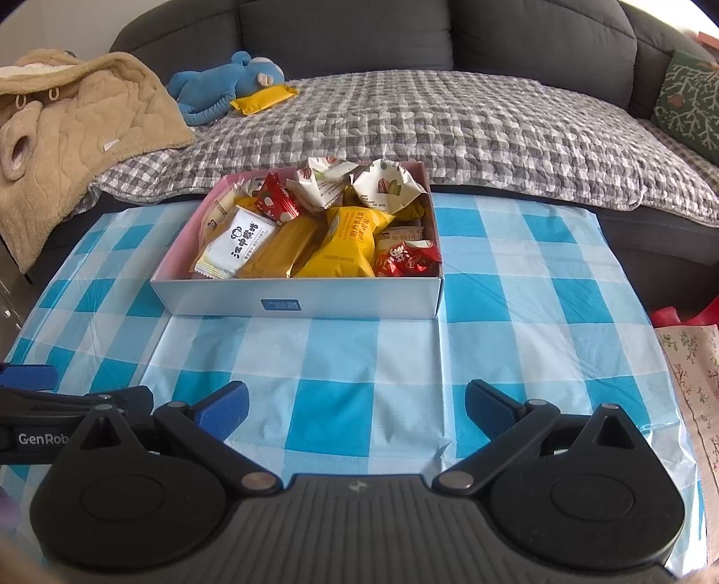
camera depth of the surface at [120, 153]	45 centimetres
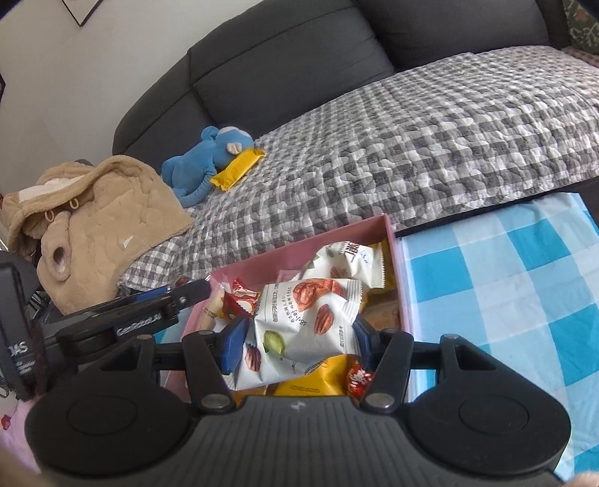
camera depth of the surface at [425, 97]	37 centimetres
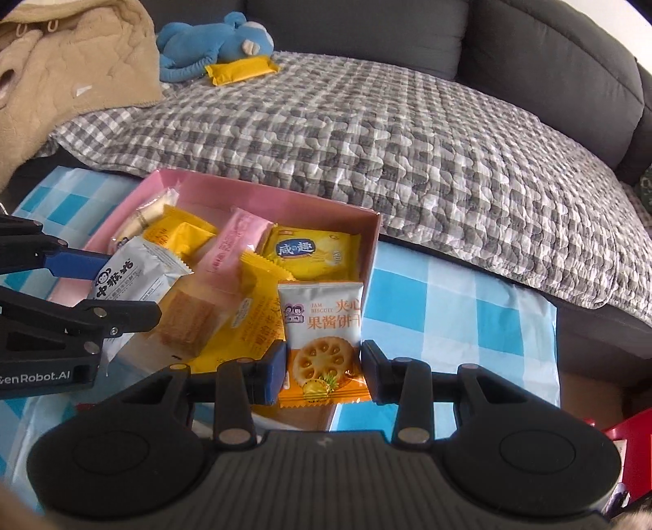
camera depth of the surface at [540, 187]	30 centimetres
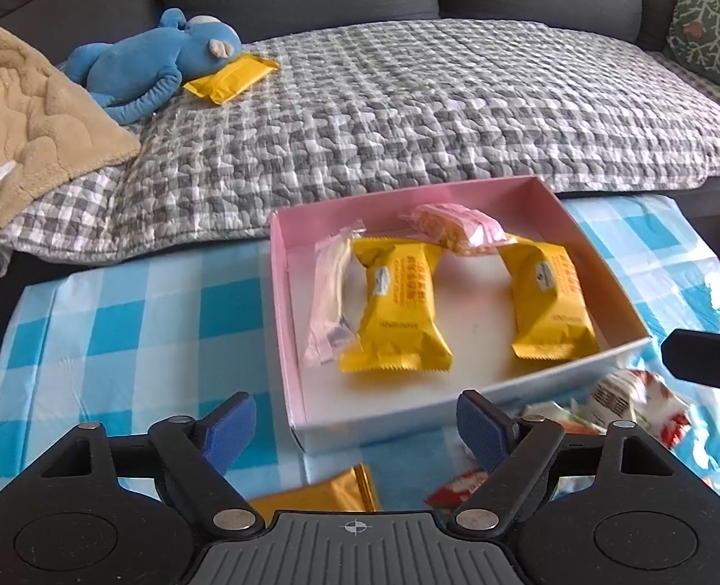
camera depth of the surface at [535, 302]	28 centimetres
